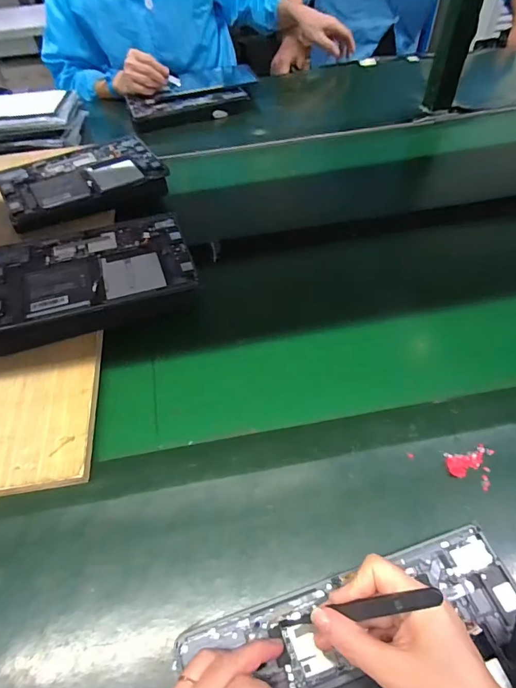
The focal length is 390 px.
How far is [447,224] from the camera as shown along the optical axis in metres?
0.788

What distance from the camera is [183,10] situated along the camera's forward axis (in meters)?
0.989

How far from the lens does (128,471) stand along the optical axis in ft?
1.196

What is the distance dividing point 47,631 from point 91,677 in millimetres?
51

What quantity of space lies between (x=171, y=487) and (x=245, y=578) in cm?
10.2

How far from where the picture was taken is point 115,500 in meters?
0.341

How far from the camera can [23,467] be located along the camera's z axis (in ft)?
1.161

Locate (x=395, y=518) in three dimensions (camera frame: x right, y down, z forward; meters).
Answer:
(0.123, 0.159, 0.331)

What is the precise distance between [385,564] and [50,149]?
3.035ft

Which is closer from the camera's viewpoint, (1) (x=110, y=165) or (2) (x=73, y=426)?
(2) (x=73, y=426)

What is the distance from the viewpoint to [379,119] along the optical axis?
1.202m

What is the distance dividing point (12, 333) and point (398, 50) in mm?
1640

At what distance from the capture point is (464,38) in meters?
0.772

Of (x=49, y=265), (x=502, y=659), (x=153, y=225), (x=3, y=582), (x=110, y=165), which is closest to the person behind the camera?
(x=502, y=659)

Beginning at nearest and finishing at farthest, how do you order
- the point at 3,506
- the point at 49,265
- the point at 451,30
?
the point at 3,506 → the point at 49,265 → the point at 451,30

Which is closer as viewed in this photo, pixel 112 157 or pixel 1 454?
pixel 1 454

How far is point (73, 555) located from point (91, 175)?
1.921 ft

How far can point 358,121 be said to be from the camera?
1219 millimetres

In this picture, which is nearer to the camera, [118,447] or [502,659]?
[502,659]

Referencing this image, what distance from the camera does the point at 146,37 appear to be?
3.253 feet

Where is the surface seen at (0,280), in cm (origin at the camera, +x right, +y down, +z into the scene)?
(-32.3, -7.4, 49.4)

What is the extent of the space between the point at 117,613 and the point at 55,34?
48.13 inches

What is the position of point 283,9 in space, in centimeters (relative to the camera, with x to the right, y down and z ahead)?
(6.1, -80.5, 106.7)
